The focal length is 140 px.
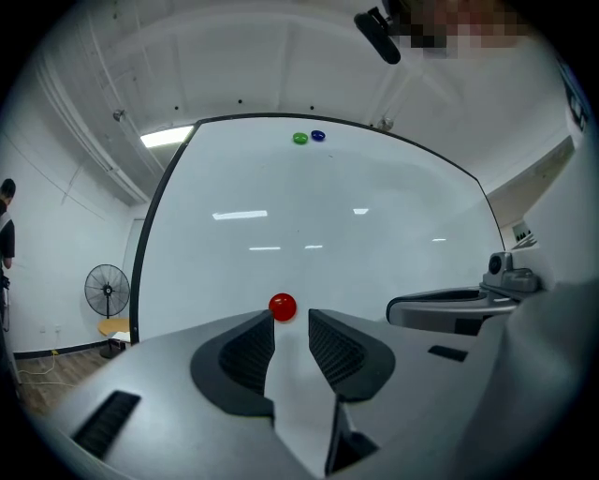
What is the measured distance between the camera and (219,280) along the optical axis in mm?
149

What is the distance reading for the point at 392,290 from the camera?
165mm

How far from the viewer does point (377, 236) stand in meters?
0.189

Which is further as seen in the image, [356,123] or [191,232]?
[356,123]

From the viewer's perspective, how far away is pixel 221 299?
0.468 ft

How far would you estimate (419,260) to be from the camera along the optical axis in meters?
0.184

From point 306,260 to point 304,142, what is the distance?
0.723 feet

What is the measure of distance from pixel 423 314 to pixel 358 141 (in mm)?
337

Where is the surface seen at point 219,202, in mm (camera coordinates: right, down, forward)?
(-113, -53, 181)

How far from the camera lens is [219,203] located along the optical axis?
0.593 feet

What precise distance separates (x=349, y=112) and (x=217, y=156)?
2.619 m

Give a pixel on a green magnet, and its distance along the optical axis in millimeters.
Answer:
[300,139], 232 millimeters

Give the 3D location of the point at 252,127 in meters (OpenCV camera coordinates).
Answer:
(-0.100, -0.238, 0.245)

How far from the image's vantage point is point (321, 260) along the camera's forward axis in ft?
0.557

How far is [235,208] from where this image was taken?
18.1 cm

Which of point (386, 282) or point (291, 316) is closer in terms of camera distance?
point (291, 316)

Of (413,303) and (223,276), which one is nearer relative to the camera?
(413,303)

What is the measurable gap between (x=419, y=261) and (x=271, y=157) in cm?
29.6
